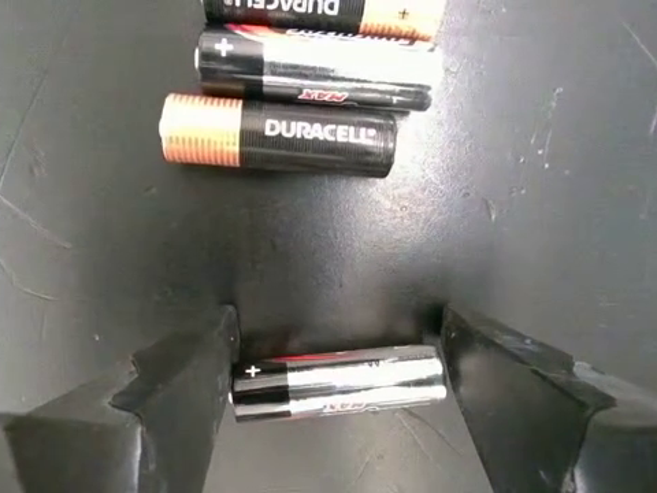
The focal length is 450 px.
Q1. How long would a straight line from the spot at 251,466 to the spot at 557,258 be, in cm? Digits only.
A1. 9.8

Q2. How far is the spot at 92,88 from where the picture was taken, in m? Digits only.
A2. 0.096

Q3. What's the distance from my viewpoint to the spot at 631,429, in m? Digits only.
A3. 0.058

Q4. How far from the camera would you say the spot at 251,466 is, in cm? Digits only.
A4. 11.7

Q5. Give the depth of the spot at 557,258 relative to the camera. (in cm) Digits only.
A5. 12.0

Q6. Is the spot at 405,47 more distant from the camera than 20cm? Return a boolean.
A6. False

